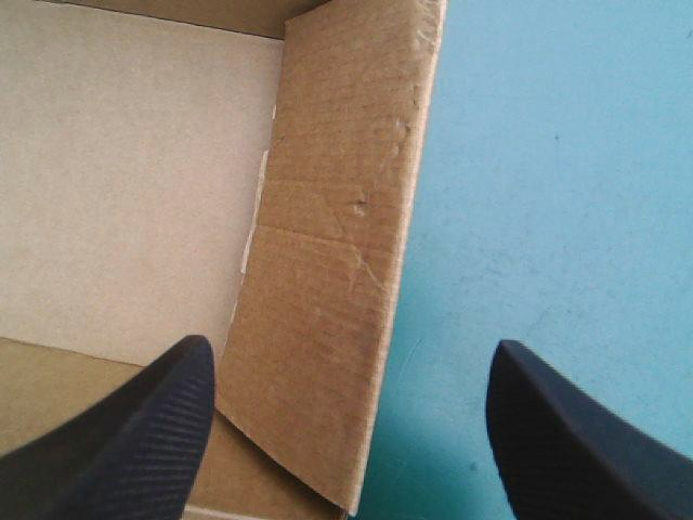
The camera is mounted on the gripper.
> I want to know how far point (x=569, y=64) is from the camera. Report lengths in cm.
27 centimeters.
> Please report the distance between the lens and point (x=25, y=31). Report lengths in cm.
28 centimeters.
> Camera-to-point (x=70, y=492) range? Report lengths in cm.
6 centimeters.
